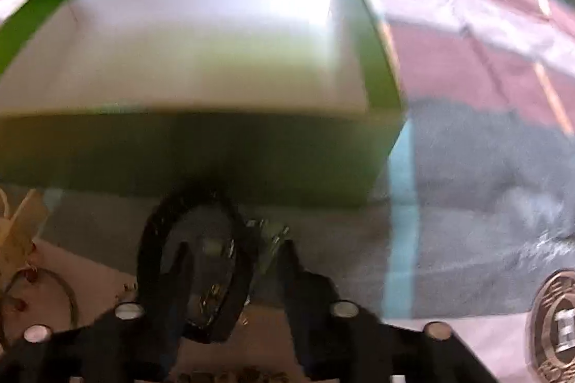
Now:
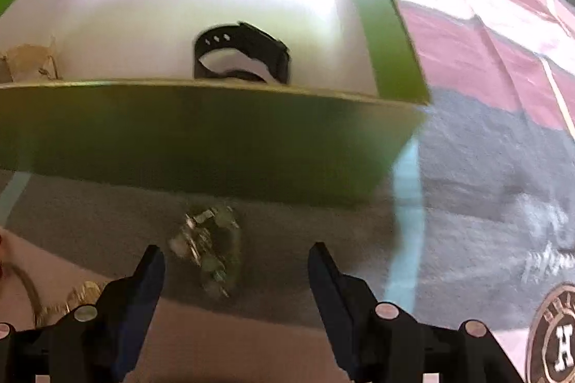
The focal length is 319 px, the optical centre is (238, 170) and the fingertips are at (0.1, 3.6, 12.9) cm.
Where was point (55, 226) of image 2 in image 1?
[88, 234]
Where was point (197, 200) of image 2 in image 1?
[215, 206]
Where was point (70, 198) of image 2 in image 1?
[101, 209]
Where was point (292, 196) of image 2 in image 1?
[298, 200]
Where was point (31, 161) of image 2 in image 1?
[62, 178]
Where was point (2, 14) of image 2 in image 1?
[25, 45]
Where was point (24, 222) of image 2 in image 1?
[58, 232]
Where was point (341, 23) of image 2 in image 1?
[336, 42]
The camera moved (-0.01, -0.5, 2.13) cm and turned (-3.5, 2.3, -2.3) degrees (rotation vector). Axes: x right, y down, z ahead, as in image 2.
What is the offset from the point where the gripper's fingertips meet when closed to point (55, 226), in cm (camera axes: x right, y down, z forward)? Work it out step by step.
Match in image 1: (88, 234)
Lens distortion: too large to triangulate
Estimated depth ≈ 13.8 cm
Right of the camera ≈ -9.1 cm
Down from the camera ≈ 2.8 cm
From the fingertips = (right, down, depth) - fingertips = (-9.1, 2.8, 13.8) - (0.1, 3.6, 12.9) = (-9.2, -0.8, 0.9) cm
Between the fingers? no
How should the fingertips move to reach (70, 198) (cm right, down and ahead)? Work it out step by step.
Match in image 1: (101, 209)
Lens distortion: too large to triangulate
Estimated depth ≈ 14.5 cm
Right of the camera ≈ -8.5 cm
Down from the camera ≈ 1.4 cm
From the fingertips = (right, down, depth) - fingertips = (-8.5, 1.4, 14.5) - (0.1, 3.6, 12.9) = (-8.6, -2.2, 1.6) cm
Between the fingers? no
